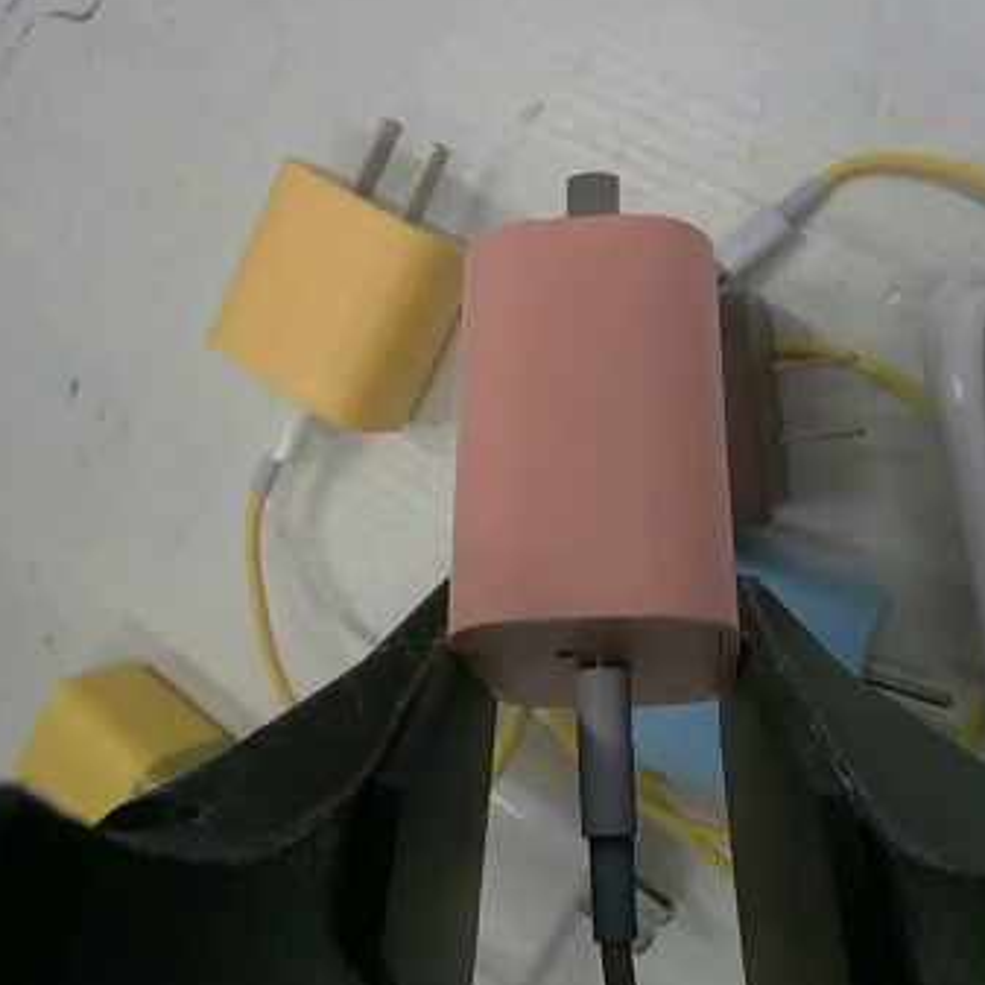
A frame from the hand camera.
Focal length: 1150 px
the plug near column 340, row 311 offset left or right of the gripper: 5.3 centimetres to the left
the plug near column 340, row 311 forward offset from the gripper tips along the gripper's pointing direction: 8.3 centimetres
